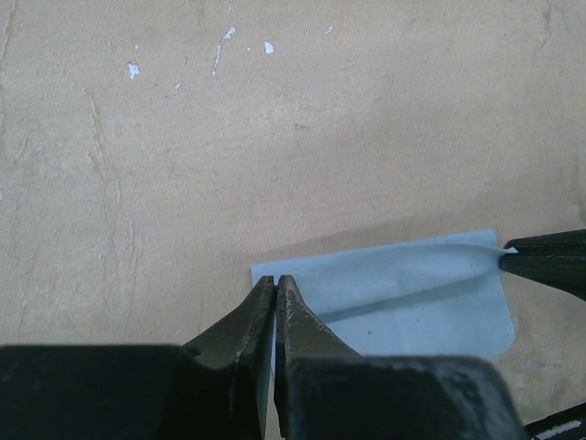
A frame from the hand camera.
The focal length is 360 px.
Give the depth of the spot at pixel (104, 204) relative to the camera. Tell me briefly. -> About 17.0 cm from the camera.
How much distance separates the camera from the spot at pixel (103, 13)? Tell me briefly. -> Roughly 18.3 cm from the viewpoint.
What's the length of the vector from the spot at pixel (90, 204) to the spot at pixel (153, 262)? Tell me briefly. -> approx 4.1 cm
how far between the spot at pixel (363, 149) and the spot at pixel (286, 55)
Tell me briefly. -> Roughly 6.6 cm.
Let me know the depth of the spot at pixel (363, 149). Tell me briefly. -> Roughly 19.8 cm from the viewpoint.
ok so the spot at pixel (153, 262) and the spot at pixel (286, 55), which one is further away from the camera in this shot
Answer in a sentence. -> That's the spot at pixel (286, 55).
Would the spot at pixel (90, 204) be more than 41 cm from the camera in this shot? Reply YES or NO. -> NO
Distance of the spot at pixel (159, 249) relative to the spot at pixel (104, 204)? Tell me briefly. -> Close to 3.3 cm.
